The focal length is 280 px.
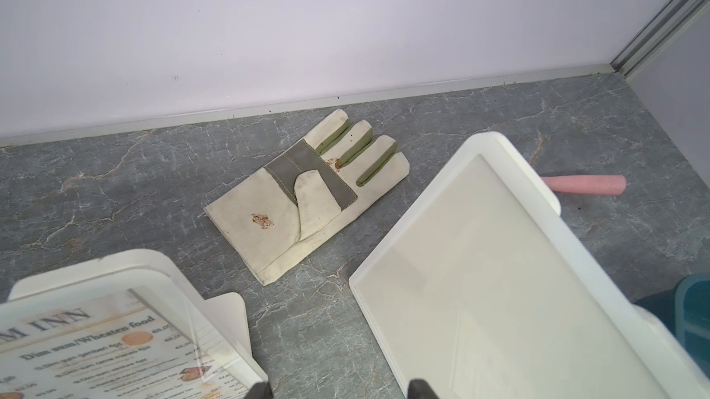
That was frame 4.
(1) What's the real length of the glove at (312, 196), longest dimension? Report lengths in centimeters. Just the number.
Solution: 25.0
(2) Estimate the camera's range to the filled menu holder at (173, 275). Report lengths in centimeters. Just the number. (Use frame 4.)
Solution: 13.1
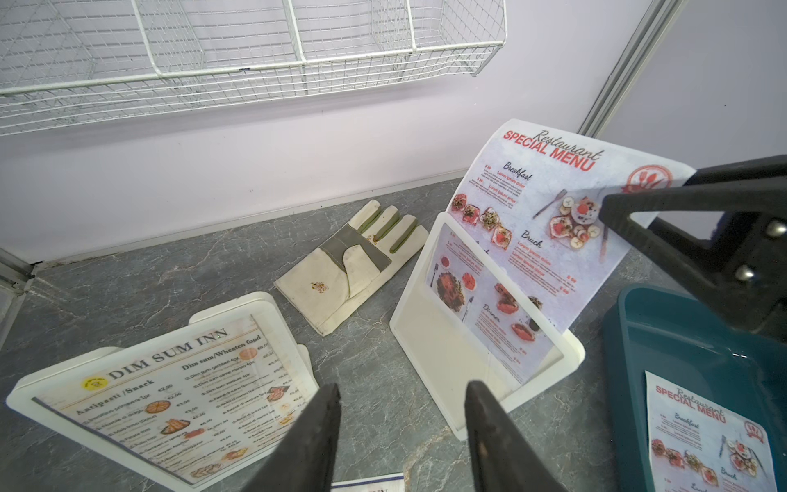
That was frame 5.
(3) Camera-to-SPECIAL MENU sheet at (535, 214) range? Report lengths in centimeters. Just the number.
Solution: 20.8
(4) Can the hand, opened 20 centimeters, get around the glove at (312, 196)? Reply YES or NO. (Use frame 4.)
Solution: YES.
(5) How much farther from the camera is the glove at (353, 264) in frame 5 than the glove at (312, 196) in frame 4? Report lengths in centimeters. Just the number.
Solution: 11.3
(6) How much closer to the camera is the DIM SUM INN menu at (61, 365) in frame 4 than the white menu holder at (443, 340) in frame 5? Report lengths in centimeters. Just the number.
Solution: 16.8
